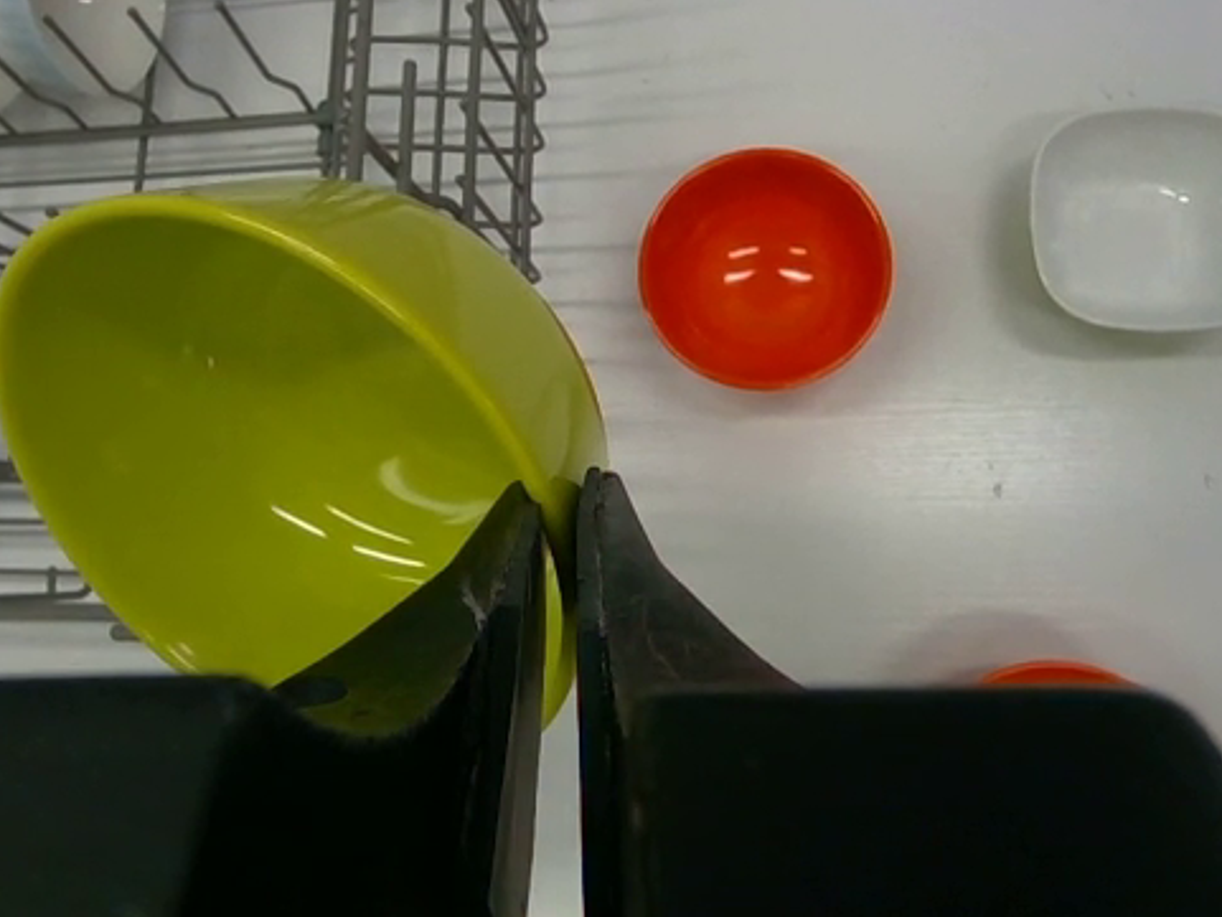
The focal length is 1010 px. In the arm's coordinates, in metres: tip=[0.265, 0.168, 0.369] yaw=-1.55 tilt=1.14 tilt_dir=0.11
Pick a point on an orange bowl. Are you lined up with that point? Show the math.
Orange bowl: at (765, 267)
Going straight down, the gripper lands at: (566, 495)
Error right in the image: about 0.022 m
Error up in the image: about 0.147 m
Image right, in the arm's axes = (cos(yaw), sin(yaw)) = (cos(-1.55), sin(-1.55)) = (0.021, -1.000)
Image up, in the arm's axes = (-sin(yaw), cos(yaw)) = (1.000, 0.021)
Move = error right * image right + error up * image up = 0.022 * (0.021, -1.000) + 0.147 * (1.000, 0.021) = (0.147, -0.019) m
Goal = tip + move = (0.265, 0.168) + (0.147, -0.019) = (0.412, 0.149) m
Length of the move = sqrt(0.147^2 + (-0.019)^2) = 0.148 m
Lined up (within 0.02 m)? 0.148 >= 0.02, so no
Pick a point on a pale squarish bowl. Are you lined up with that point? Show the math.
Pale squarish bowl: at (1157, 219)
Going straight down, the gripper lands at: (566, 495)
Error right in the image: about 0.202 m
Error up in the image: about 0.162 m
Image right, in the arm's axes = (cos(yaw), sin(yaw)) = (cos(-1.55), sin(-1.55)) = (0.021, -1.000)
Image up, in the arm's axes = (-sin(yaw), cos(yaw)) = (1.000, 0.021)
Move = error right * image right + error up * image up = 0.202 * (0.021, -1.000) + 0.162 * (1.000, 0.021) = (0.166, -0.199) m
Goal = tip + move = (0.265, 0.168) + (0.166, -0.199) = (0.431, -0.031) m
Length of the move = sqrt(0.166^2 + (-0.199)^2) = 0.259 m
Lined up (within 0.02 m)? 0.259 >= 0.02, so no
